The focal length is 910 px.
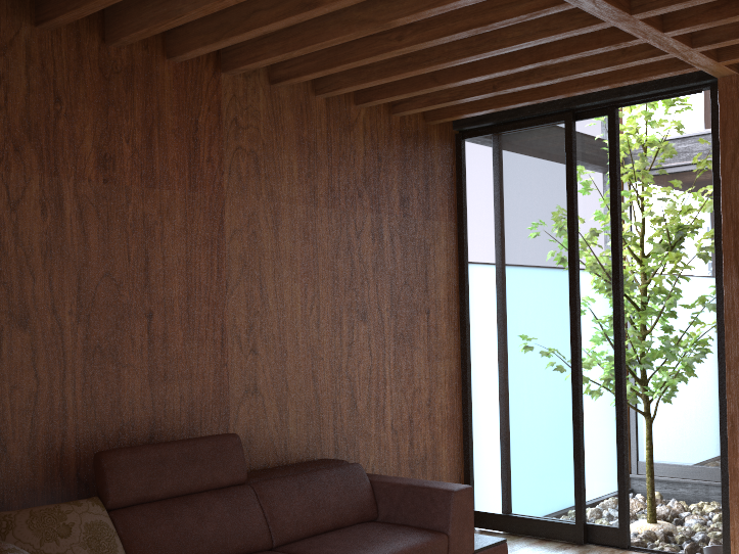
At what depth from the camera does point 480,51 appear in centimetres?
378

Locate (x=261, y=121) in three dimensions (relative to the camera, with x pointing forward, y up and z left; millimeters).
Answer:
(4175, 703, 487)

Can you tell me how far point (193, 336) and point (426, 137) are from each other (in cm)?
191

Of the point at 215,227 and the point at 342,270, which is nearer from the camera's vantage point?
the point at 215,227

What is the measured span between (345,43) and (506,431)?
230cm

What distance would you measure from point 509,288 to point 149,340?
2.12 meters

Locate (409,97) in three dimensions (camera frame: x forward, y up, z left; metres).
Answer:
(4.77, 0.93, -0.21)

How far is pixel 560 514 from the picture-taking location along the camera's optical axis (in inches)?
186

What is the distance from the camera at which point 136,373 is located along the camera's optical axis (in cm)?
362

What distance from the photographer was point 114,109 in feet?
11.9

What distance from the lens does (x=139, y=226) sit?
3.68 m

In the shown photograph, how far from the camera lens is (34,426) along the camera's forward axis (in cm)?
331

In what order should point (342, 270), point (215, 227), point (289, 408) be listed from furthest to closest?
point (342, 270)
point (289, 408)
point (215, 227)

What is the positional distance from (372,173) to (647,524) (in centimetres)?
277

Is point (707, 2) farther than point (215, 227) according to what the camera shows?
No

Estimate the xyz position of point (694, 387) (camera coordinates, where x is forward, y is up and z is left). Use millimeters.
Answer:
(6350, -795, -2334)

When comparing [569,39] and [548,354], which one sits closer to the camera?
[569,39]

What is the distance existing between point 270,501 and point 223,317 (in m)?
0.82

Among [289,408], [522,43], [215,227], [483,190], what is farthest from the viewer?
[483,190]

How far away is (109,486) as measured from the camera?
3.24 m

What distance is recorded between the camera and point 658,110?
21.7 ft

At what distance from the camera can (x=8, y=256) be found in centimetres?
328

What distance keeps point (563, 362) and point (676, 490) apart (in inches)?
91.5
